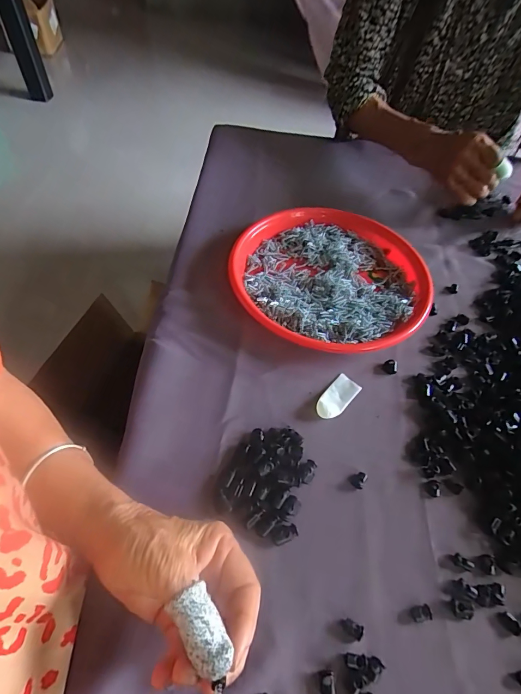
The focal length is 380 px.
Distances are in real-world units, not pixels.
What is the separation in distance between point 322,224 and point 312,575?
0.420 metres

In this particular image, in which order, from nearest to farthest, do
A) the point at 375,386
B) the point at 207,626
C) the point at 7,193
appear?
the point at 207,626, the point at 375,386, the point at 7,193

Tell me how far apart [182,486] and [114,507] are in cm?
7.2

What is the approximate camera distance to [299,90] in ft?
6.688

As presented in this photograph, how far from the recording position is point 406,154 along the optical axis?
0.619m

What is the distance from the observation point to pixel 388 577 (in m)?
0.294

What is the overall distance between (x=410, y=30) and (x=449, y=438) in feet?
1.928

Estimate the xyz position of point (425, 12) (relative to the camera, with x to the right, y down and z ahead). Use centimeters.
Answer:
(23.3, -47.3, 53.2)

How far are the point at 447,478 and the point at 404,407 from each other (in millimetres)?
74

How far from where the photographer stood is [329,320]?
1.379ft

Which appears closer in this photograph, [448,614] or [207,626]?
[207,626]

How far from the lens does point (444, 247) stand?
0.524 metres

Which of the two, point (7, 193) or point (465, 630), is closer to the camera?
point (465, 630)

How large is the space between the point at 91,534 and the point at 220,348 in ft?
0.694

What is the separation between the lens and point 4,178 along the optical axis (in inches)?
70.63

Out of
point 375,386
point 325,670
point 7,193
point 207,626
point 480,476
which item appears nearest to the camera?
point 207,626

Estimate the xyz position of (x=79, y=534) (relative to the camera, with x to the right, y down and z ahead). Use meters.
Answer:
(-0.121, 0.125, 0.251)

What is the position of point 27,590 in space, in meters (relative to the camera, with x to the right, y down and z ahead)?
(-0.129, 0.135, 0.208)

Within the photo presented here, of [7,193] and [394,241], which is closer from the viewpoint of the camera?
[394,241]

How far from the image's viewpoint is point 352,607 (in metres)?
0.279

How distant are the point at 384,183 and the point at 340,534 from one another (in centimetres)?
53.5

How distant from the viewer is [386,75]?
62.2cm

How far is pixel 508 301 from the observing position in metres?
0.458
